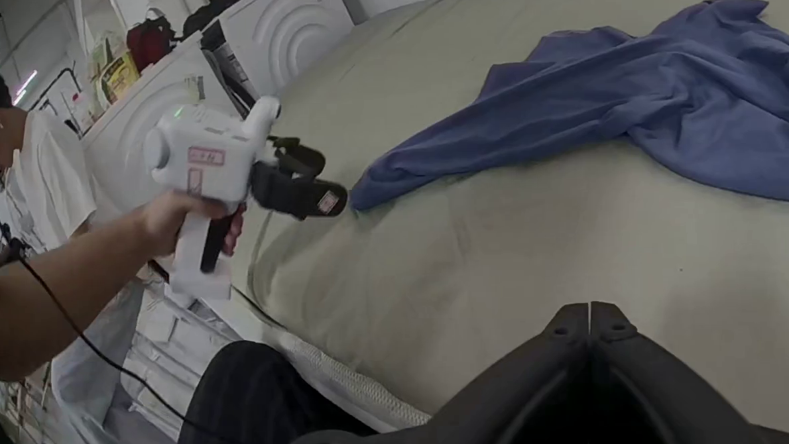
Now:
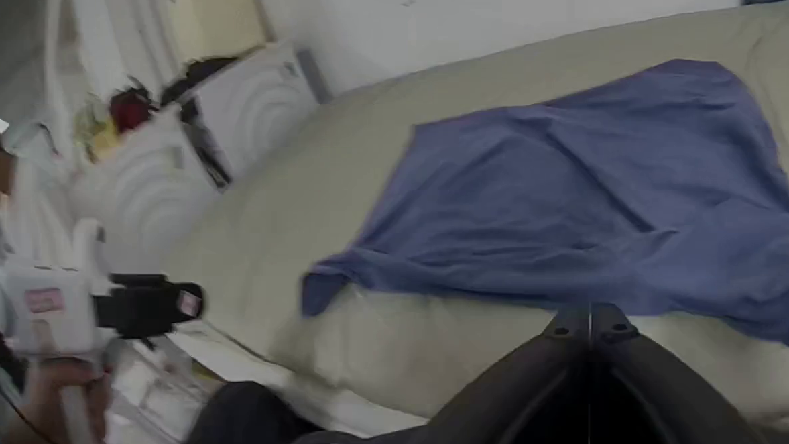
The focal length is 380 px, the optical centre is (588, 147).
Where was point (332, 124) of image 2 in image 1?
[368, 46]
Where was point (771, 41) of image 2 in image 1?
out of view
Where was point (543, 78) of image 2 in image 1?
[605, 4]
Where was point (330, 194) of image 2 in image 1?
[356, 126]
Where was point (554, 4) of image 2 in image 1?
out of view
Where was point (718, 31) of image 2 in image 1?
out of view
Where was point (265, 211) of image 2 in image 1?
hidden
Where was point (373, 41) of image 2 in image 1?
out of view
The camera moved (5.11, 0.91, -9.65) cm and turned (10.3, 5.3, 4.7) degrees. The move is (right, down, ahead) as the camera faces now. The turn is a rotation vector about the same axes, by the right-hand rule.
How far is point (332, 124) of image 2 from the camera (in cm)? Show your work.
Match in image 1: (368, 46)
Lens distortion: too large to triangulate
Depth ≈ 104.5 cm
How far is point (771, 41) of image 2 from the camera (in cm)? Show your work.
Match in image 1: out of view, so can't triangulate
Depth ≈ 73.6 cm
